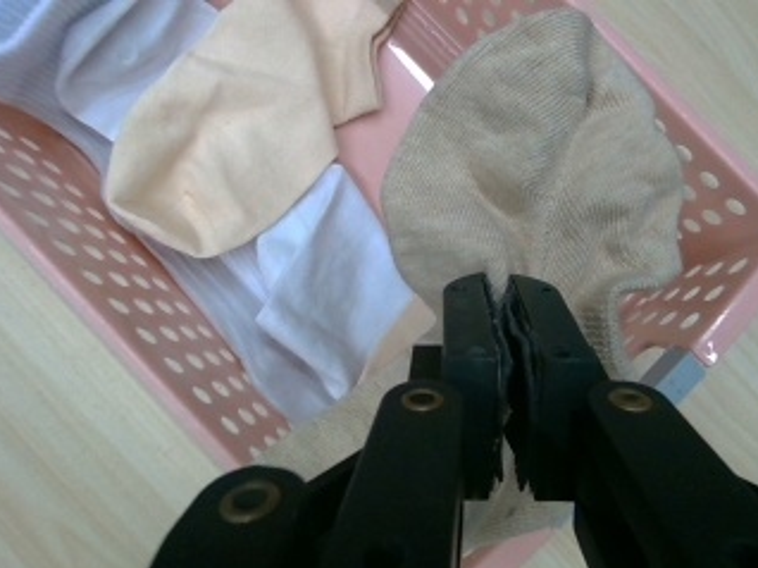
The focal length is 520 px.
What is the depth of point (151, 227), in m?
0.22
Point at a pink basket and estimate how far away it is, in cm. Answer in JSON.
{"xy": [20, 168], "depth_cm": 21.2}
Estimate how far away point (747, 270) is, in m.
0.19
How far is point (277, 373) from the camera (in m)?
0.24
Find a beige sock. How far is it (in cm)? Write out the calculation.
Location: (227, 149)
Edge pixels: (193, 49), (321, 170)
Apparent size = √((321 − 193)² + (170 − 49)²) = 176 px
Real size ≈ 7.8 cm
Distance from the camera = focal length × real size ÷ apparent size = 520 × 7.8 ÷ 176 = 23.0 cm
